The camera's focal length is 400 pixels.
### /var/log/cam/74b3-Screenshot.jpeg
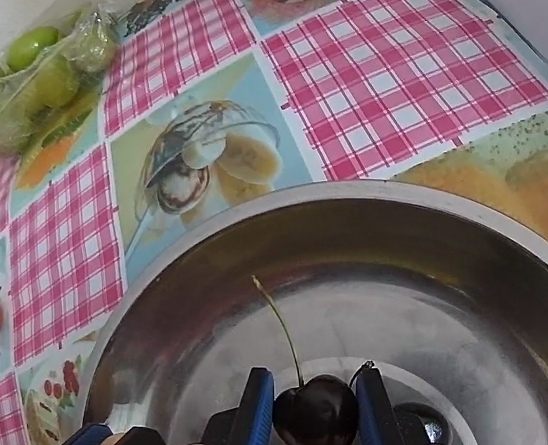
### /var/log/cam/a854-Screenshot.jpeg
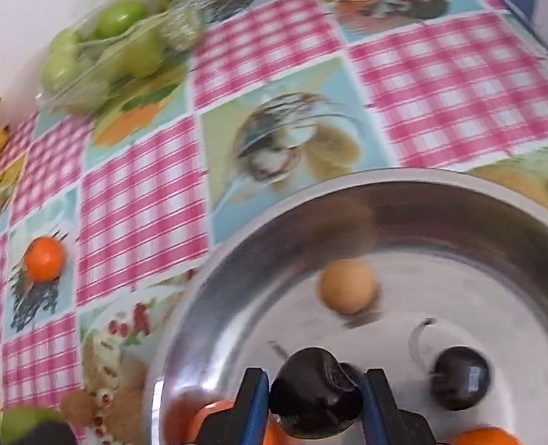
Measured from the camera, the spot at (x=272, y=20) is 32.7 cm away.
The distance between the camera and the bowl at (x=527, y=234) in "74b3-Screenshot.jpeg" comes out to 10.6 cm.
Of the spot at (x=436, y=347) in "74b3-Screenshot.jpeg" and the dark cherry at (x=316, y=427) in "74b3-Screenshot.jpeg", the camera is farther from the spot at (x=436, y=347) in "74b3-Screenshot.jpeg".
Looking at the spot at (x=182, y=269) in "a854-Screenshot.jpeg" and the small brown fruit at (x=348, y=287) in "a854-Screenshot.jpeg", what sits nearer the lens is the small brown fruit at (x=348, y=287) in "a854-Screenshot.jpeg".
